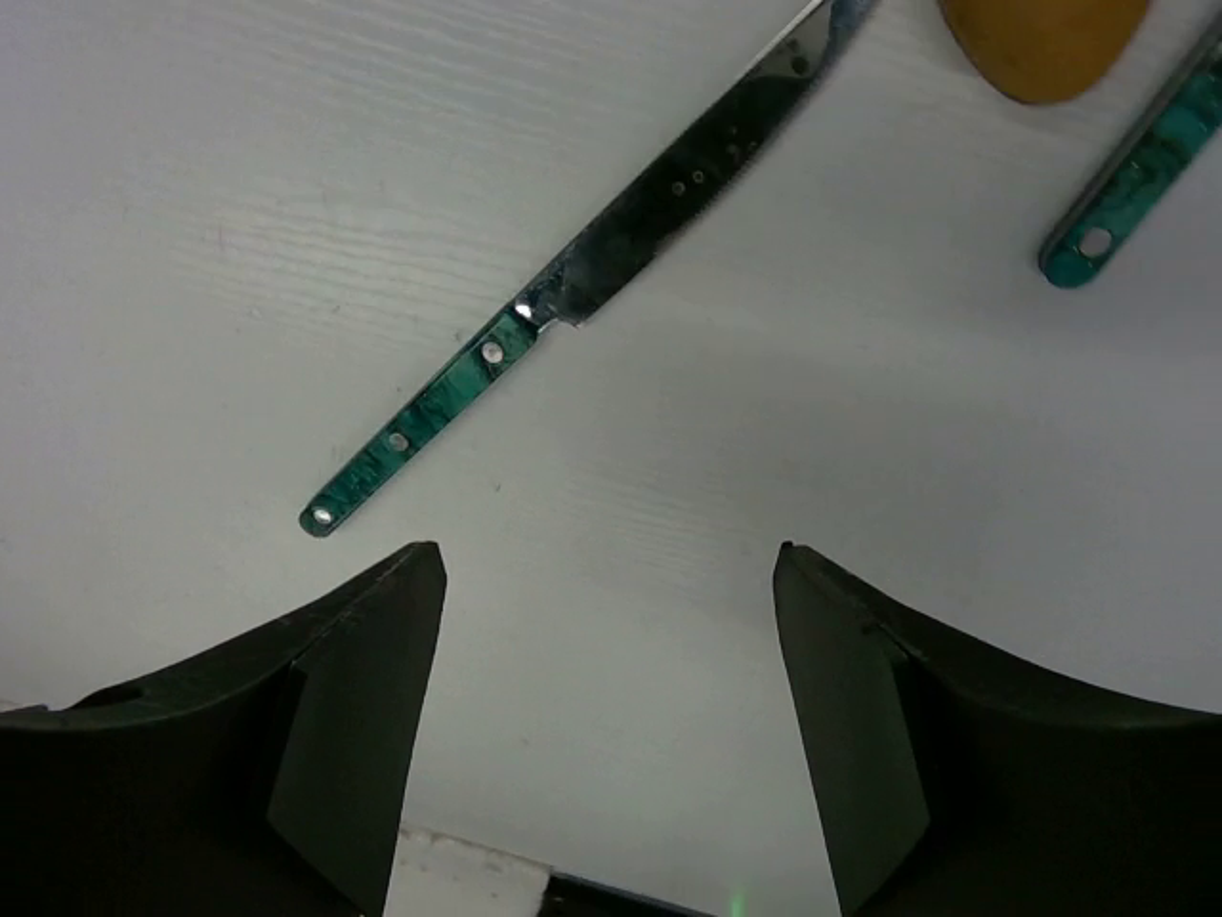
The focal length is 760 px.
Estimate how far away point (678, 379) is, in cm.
20.7
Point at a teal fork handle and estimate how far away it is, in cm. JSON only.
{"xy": [1137, 172], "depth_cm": 15.3}
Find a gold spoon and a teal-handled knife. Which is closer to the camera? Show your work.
Gold spoon: at (1041, 48), depth ≈ 13.2 cm
Teal-handled knife: at (573, 287), depth ≈ 19.6 cm
Comparison: 13.2 < 19.6
Answer: gold spoon
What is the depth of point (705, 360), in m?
0.20
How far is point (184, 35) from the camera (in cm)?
17.9
